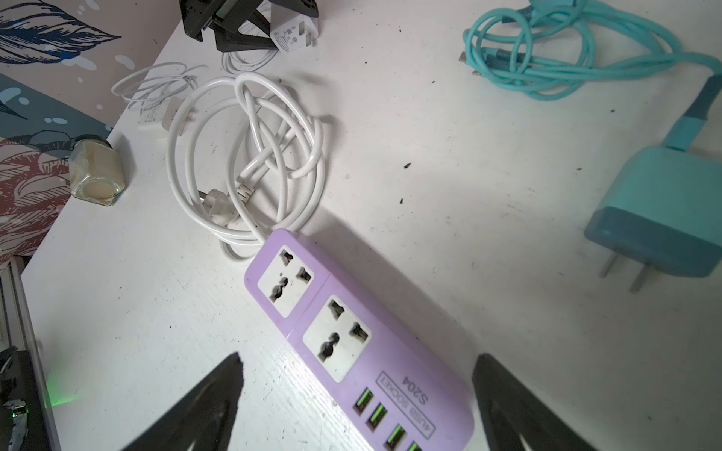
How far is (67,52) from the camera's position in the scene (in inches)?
16.10

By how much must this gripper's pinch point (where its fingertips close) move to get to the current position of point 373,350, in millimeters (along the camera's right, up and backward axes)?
(8, -16, -47)

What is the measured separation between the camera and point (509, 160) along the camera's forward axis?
0.172 meters

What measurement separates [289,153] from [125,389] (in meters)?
0.280

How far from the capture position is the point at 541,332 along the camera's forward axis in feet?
0.463

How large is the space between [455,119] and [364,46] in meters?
0.127

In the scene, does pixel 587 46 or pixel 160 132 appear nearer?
pixel 587 46

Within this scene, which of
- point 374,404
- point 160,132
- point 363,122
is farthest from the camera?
point 160,132

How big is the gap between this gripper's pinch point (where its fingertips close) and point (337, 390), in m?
0.064

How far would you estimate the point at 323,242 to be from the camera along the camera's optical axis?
0.695 feet

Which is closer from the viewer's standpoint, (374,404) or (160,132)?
(374,404)

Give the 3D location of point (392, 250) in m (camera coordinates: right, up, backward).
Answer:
(0.025, -0.019, -0.187)

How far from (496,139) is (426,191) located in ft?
0.189

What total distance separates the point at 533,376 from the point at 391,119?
0.628 ft

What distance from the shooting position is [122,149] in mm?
401

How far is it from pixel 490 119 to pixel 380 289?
14.0 cm

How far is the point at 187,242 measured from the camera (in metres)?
0.280

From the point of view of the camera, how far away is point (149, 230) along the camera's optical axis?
0.314m

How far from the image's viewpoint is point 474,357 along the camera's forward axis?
0.151 m

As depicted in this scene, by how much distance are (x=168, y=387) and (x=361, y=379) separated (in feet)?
0.698

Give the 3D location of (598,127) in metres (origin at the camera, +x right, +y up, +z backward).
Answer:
(0.148, 0.055, -0.156)

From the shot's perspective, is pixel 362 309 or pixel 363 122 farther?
pixel 363 122

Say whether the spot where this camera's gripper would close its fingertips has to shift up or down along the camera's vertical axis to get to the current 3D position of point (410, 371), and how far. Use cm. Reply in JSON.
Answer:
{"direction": "down", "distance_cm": 2.2}

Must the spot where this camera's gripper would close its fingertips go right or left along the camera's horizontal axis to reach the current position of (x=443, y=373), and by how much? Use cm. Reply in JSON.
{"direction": "right", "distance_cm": 4.7}

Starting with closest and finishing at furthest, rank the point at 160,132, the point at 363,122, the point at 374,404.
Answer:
the point at 374,404, the point at 363,122, the point at 160,132

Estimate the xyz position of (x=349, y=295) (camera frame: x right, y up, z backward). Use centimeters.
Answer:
(-0.6, -4.1, -15.4)

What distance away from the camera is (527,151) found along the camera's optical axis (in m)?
0.168
